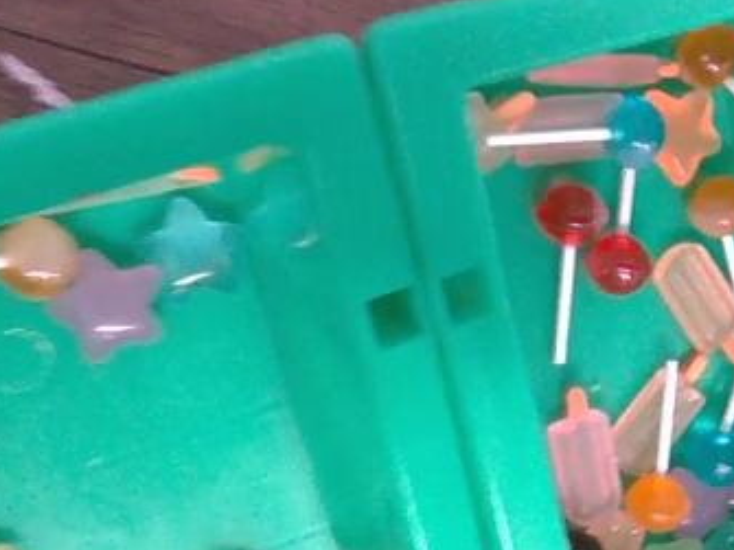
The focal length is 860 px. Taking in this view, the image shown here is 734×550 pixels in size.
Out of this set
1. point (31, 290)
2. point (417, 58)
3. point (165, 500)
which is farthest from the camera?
point (165, 500)

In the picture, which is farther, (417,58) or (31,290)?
(31,290)

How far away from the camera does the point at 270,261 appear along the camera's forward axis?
168 millimetres

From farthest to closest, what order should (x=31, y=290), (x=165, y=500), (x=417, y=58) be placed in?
(x=165, y=500) → (x=31, y=290) → (x=417, y=58)

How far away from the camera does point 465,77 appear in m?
0.108

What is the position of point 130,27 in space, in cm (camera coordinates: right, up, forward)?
(-4.6, 4.8, 16.8)

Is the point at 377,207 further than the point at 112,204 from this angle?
No

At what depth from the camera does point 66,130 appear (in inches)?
3.75

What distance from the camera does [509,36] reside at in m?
0.109

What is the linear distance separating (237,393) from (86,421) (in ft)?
0.101

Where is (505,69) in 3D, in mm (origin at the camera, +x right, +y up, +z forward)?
(18, 26, 110)

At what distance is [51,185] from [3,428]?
9.0 centimetres

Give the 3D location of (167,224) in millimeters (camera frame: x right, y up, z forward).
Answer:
(-39, 10, 170)

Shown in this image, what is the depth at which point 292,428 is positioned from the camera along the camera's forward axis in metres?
0.186

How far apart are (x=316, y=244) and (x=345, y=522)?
0.094m

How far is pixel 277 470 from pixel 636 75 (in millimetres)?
117

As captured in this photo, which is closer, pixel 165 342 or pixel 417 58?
pixel 417 58

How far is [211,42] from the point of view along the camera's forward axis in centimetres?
17.3

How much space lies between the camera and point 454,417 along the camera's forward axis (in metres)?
0.111

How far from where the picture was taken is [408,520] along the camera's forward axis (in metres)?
0.111

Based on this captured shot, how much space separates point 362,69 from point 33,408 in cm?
10.6

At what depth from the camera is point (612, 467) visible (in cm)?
20.6

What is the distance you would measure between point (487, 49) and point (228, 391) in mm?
100
